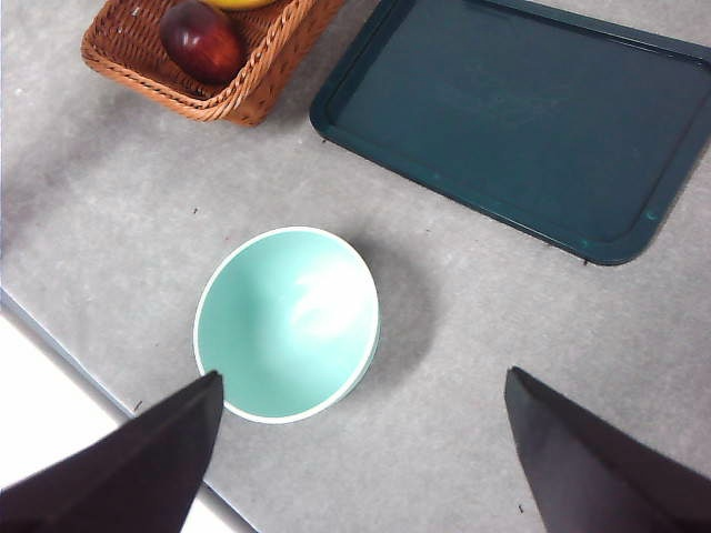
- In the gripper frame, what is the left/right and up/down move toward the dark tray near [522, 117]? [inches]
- 4.4 in right, then 1.6 in up
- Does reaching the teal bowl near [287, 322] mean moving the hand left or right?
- Left
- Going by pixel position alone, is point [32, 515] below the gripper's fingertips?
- Yes
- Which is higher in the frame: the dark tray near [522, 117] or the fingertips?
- The dark tray near [522, 117]
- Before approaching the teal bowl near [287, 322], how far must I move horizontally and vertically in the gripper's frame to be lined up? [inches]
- 2.2 in left, then 3.8 in down
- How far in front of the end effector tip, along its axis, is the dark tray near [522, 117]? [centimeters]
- Around 26.5 cm
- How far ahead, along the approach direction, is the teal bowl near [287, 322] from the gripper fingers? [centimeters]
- Around 21.8 cm
